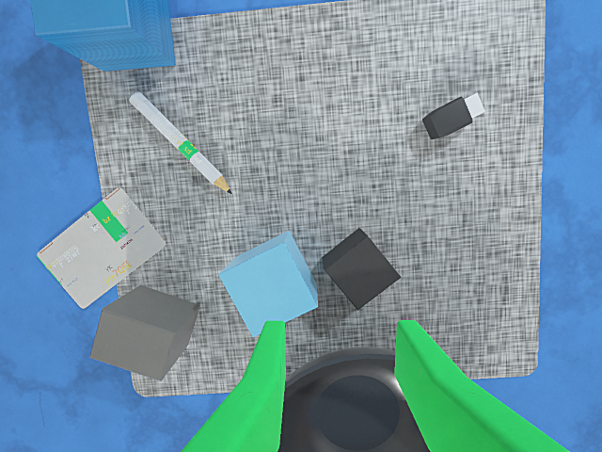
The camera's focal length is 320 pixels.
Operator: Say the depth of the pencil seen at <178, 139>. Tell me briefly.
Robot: 22.1 centimetres or so.
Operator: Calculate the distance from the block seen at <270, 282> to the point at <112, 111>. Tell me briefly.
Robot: Best guess: 16.6 centimetres.
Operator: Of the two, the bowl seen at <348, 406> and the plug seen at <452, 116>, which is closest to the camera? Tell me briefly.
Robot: Should be the plug.
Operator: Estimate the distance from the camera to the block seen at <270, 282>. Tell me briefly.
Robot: 19.6 centimetres.
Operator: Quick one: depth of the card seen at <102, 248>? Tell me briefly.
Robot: Its depth is about 24.2 centimetres.
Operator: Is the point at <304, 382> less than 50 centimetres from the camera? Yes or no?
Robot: Yes.
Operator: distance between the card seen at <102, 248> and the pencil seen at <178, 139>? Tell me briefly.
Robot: Approximately 10.1 centimetres.
